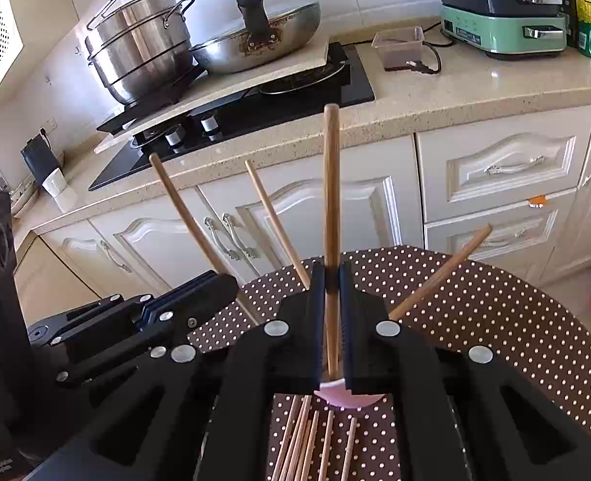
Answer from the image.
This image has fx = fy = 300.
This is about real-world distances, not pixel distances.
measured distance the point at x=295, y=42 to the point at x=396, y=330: 59.0 centimetres
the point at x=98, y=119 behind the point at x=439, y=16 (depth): 42.1 centimetres
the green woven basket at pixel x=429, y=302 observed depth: not in view
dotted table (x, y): x=500, y=323
